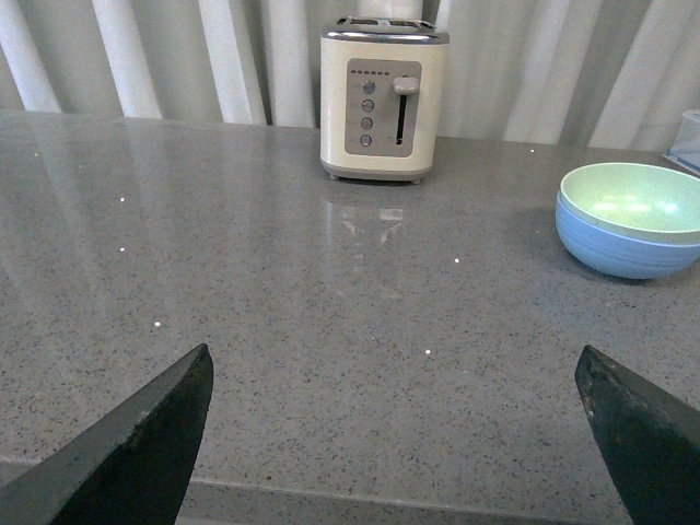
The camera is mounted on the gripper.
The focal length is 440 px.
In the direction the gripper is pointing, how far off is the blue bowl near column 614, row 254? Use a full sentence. Ignoring sideways offset, the blue bowl near column 614, row 254 is ahead of the fingertips along the gripper's axis by 252 mm.
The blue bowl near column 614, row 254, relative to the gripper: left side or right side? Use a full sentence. In this image, the blue bowl near column 614, row 254 sits on the gripper's right.
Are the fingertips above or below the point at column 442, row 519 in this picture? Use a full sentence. In the picture, the fingertips are above the point at column 442, row 519.
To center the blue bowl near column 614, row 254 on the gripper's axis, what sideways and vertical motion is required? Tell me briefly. You'd move 220 mm right and 107 mm down.
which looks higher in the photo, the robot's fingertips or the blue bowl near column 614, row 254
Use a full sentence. The blue bowl near column 614, row 254 is higher in the photo.
